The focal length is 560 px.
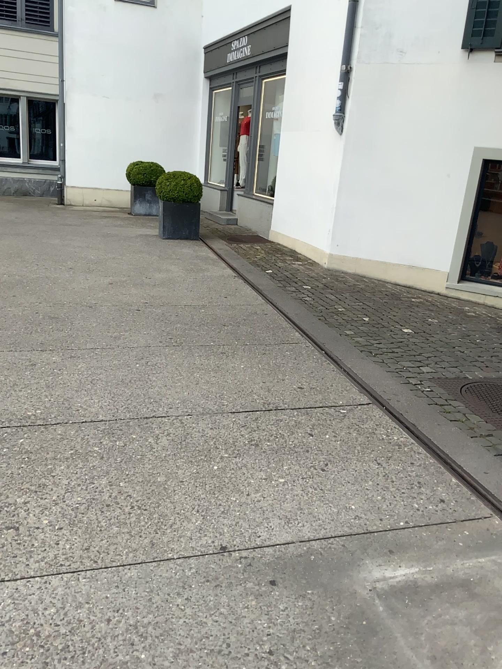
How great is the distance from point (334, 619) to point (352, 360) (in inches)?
93.5

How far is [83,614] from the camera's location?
1729mm

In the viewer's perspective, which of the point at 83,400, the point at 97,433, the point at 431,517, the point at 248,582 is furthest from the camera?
the point at 83,400

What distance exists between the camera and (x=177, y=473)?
2514 mm

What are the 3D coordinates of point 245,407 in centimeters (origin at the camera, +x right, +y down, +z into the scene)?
(-2, 46, 320)

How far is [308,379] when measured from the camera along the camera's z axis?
3.66 m

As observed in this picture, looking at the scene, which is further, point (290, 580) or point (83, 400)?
point (83, 400)

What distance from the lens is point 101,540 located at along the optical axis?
6.74ft

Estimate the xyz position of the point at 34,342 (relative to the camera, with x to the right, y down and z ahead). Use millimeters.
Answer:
(-1529, 108, 3939)

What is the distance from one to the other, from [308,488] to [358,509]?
0.77 ft

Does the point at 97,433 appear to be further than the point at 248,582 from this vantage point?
Yes

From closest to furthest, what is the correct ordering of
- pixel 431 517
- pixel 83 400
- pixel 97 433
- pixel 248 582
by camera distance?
pixel 248 582 → pixel 431 517 → pixel 97 433 → pixel 83 400

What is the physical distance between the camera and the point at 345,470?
2.61m

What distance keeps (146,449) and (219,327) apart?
1989mm

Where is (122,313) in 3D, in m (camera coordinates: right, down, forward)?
(-1.08, -0.11, 4.71)

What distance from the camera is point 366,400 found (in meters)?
3.42

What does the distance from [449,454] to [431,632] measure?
1.19 m

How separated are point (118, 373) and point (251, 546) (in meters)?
1.77

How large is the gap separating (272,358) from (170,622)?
2392 mm

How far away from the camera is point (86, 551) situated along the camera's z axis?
1997mm

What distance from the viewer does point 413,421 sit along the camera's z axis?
124 inches

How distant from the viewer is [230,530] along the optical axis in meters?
2.15
